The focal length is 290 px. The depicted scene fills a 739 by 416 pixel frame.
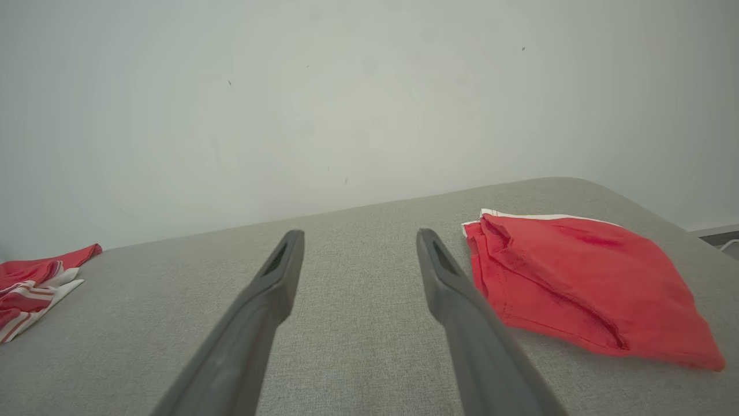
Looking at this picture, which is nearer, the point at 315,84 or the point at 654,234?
the point at 654,234

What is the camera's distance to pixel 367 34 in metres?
0.505

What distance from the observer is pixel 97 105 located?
0.570 m

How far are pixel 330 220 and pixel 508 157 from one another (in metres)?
0.403

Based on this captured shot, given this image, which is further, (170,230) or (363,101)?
(170,230)

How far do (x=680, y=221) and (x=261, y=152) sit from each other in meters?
0.995

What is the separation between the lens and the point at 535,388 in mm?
53

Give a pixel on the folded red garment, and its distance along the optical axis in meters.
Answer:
(578, 278), 0.207 meters

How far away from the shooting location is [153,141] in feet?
1.967

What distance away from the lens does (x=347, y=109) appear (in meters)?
0.561

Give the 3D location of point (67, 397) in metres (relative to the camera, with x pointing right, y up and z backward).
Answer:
(-0.270, -0.172, -0.235)

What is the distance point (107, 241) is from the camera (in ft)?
2.362

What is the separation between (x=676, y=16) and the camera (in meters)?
0.471

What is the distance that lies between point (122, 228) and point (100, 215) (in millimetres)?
60

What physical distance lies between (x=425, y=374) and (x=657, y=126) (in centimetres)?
71.5

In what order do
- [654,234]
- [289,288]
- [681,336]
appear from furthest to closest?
[654,234] > [681,336] > [289,288]

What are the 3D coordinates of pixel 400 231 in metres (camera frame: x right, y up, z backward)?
(0.042, -0.034, -0.371)

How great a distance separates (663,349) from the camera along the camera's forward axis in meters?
0.167
